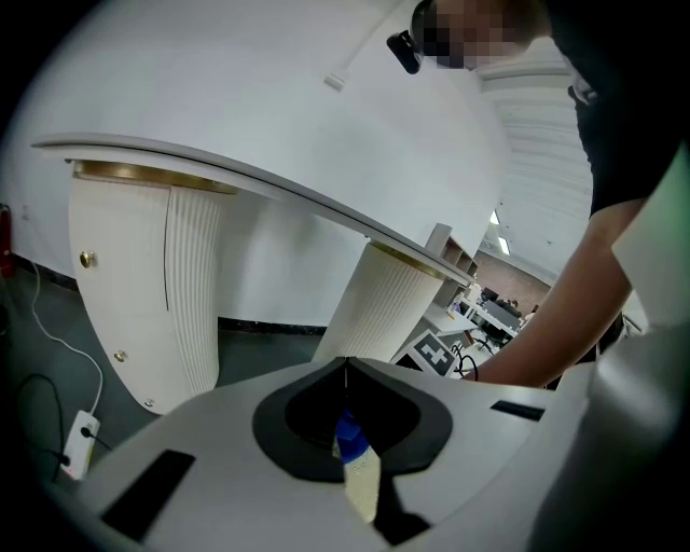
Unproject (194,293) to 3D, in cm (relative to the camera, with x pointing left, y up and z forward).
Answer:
(31.8, -3.4, 27.2)

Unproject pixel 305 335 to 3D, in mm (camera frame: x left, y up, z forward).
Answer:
(252, -377, 1004)

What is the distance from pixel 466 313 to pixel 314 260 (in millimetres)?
3897

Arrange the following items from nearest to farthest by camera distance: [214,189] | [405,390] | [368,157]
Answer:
[405,390]
[214,189]
[368,157]

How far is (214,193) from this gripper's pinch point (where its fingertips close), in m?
0.331

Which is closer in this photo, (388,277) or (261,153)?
(388,277)

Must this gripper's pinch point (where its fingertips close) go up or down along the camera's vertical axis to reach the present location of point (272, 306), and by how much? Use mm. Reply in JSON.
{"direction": "down", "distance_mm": 102}

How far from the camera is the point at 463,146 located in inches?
34.03

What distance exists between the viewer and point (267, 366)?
2.291ft

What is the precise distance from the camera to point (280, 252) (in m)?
0.716

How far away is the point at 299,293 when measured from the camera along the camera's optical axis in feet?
2.804

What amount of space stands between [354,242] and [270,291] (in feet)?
1.666

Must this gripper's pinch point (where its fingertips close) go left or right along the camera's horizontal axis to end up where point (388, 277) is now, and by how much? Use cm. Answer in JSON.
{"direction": "right", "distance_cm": 11.3}

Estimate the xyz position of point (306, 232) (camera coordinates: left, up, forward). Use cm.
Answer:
(17.5, 21.1, 72.5)

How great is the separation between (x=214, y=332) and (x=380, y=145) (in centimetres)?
106.0

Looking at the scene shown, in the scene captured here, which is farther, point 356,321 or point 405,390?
point 356,321

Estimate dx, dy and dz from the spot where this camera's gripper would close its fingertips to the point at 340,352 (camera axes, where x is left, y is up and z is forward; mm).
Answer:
(24, -210, 436)

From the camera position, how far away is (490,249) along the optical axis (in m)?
4.597

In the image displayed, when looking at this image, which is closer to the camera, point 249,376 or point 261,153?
point 261,153

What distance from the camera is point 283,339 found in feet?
2.944

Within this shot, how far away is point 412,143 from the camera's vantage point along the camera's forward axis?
730 mm

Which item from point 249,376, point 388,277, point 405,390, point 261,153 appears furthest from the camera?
point 249,376

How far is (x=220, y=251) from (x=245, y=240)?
1.105 ft

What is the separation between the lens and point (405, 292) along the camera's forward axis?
441 millimetres

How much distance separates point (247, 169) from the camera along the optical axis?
0.141 metres

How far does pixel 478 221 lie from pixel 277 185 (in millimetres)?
1931

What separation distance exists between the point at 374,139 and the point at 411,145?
25.3cm
